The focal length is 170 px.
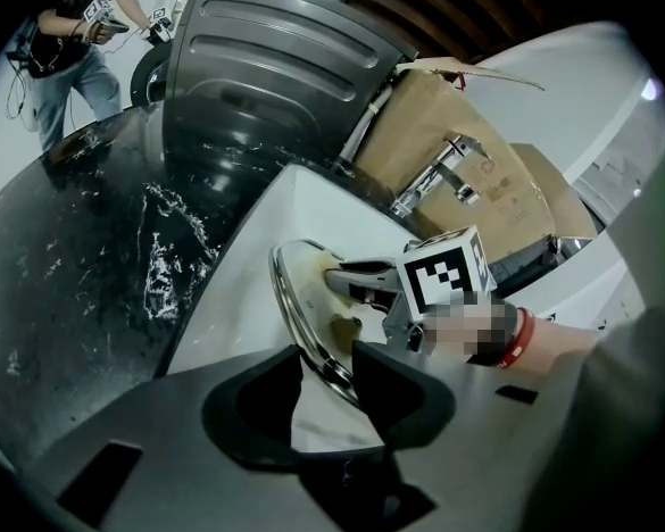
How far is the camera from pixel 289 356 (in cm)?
8.1

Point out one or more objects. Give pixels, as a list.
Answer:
- glass pot lid [302, 283]

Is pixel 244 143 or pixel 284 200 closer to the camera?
pixel 244 143

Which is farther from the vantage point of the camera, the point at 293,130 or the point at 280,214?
the point at 293,130

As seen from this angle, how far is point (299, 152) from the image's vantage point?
228 mm

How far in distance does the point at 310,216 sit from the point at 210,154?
0.626ft

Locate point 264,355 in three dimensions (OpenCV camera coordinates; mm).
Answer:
(-34, 46, 78)

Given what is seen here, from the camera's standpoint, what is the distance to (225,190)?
0.120 metres

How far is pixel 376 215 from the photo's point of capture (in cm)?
29.5

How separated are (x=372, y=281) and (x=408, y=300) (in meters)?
0.053

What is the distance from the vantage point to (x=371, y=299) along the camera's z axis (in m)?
0.200

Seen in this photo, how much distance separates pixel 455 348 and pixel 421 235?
0.732 ft

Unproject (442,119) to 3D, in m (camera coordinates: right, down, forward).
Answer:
(0.202, -0.260, 0.222)

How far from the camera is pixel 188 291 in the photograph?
7.3cm

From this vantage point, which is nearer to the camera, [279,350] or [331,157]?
[279,350]

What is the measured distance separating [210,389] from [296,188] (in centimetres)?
28.0

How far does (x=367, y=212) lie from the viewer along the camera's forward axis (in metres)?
0.293

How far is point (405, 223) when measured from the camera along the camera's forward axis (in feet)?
0.981
